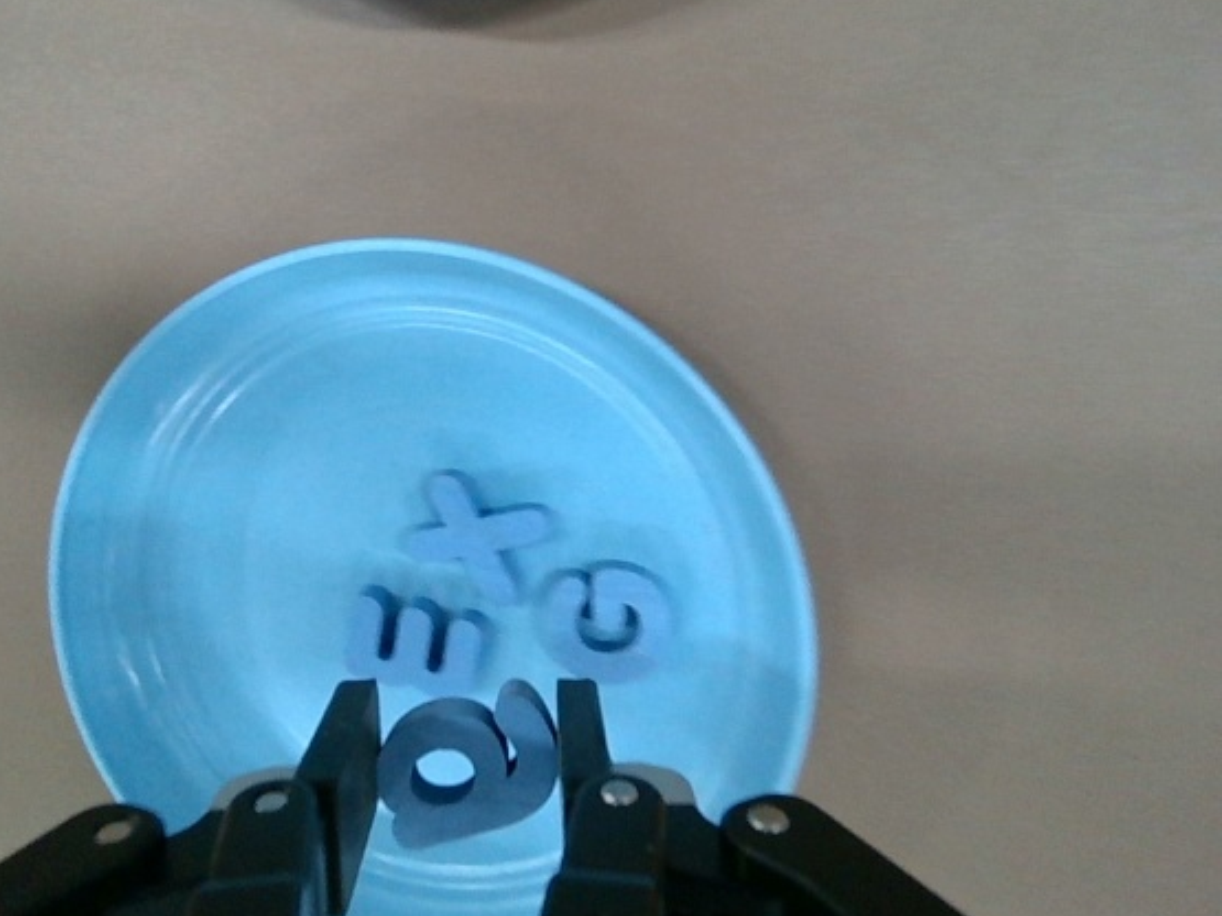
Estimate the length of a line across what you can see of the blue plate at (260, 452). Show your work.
True size ≈ 19.8 cm
Edges: (54, 538), (789, 523)
Size in pixels = sqrt((789 - 54)^2 + (538 - 523)^2) = 735 px
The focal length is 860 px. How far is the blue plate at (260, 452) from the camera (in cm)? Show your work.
Depth = focal length * true size / size in pixels = 860 * 19.8 / 735 = 23.2 cm
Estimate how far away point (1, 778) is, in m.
0.281
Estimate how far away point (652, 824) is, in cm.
11.0
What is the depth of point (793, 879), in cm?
9.6
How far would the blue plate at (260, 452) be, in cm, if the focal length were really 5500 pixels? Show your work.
Depth = focal length * true size / size in pixels = 5500 * 19.8 / 735 = 148.2 cm
